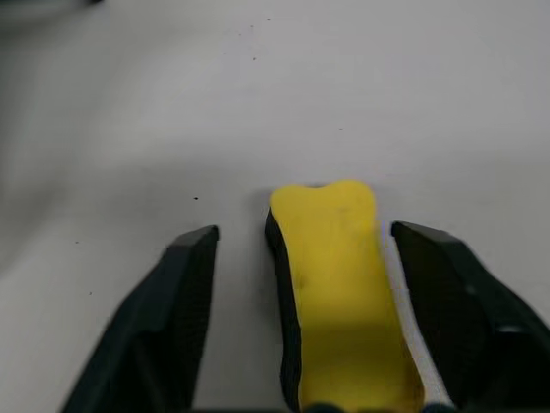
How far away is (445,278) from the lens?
7.5cm

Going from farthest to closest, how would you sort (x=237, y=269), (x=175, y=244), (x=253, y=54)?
(x=253, y=54) → (x=237, y=269) → (x=175, y=244)

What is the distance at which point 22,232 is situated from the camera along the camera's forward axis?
0.400ft

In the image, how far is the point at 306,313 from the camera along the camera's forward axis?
0.096 meters

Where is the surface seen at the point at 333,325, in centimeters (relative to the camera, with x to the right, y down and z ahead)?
(1.8, 3.3, 9.5)

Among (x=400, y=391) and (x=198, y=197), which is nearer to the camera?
(x=400, y=391)

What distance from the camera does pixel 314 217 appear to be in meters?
0.113

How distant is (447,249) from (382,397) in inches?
1.63

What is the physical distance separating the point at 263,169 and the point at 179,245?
0.070 m

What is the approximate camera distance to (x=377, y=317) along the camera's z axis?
0.315 feet

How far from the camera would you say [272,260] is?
0.408 ft

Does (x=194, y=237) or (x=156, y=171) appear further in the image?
(x=156, y=171)

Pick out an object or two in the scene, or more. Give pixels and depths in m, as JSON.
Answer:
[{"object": "yellow eraser", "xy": [335, 284], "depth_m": 0.101}]

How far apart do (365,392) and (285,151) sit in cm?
9.5

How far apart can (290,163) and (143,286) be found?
0.090 m

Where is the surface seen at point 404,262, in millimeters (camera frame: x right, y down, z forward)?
(42, 18, 106)

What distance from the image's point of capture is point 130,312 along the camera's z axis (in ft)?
0.209

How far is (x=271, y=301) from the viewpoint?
0.118 meters
